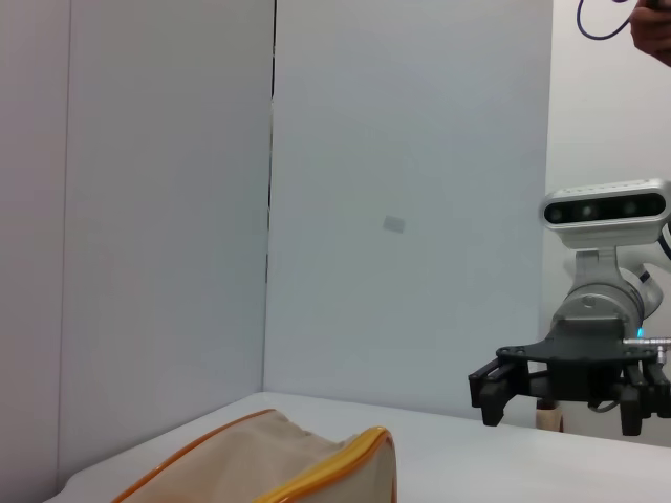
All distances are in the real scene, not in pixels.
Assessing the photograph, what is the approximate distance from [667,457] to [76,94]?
74.9cm

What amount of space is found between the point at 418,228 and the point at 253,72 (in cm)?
32.1

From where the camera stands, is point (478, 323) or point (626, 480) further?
point (478, 323)

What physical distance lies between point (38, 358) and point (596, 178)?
1186 mm

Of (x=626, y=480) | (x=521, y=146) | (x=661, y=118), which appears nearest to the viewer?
(x=626, y=480)

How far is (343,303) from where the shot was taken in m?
0.945

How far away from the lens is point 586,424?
1164 mm

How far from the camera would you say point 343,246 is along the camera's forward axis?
940 mm

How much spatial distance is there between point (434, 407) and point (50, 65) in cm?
65.5

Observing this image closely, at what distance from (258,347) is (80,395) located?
0.352 metres

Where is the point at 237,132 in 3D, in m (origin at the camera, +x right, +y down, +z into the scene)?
(-0.124, -0.166, 0.872)

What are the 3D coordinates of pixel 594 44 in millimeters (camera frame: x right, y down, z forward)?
(573, -452, 1388)

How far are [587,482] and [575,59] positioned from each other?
3.357ft

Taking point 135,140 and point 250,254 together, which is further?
point 250,254

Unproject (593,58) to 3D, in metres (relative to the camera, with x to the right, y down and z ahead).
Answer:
(0.571, -0.423, 1.388)

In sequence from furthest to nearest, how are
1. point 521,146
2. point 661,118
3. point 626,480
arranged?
1. point 661,118
2. point 521,146
3. point 626,480

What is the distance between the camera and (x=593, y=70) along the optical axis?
54.57 inches

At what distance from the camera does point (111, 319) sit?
2.237 feet

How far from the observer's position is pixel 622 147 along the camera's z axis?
1368mm

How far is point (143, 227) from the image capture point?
2.347ft

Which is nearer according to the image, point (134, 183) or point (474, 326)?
point (134, 183)

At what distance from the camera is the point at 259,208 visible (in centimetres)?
94.3

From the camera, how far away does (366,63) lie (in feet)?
3.003
